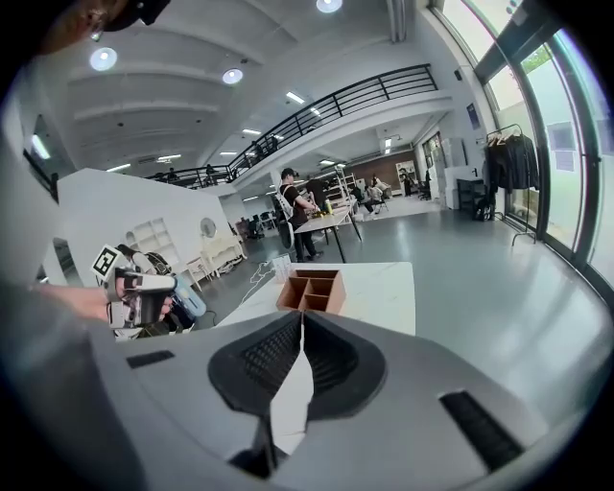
the spot at pixel (242, 276) distance to camera: 2.9m
depth reading for the spot at pixel (408, 250): 2.0m
the spot at pixel (361, 292) depth value: 0.5m
range to the spot at pixel (325, 220): 2.0m
the spot at pixel (293, 117) or the spot at pixel (357, 114) in front: The spot at pixel (357, 114)
camera range to the spot at pixel (375, 125): 2.6m
the spot at pixel (408, 250) distance from the spot at pixel (293, 117): 4.6m
